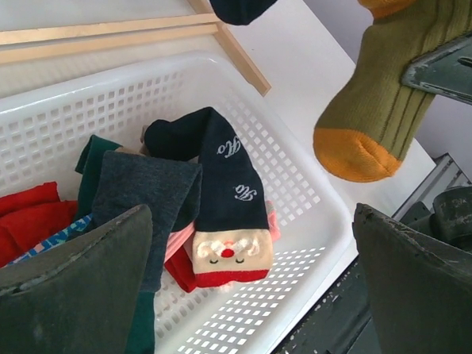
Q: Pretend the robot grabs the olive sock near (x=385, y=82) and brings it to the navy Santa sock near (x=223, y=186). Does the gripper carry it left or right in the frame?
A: left
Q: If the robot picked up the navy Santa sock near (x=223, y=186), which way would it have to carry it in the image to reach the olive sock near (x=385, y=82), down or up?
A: up
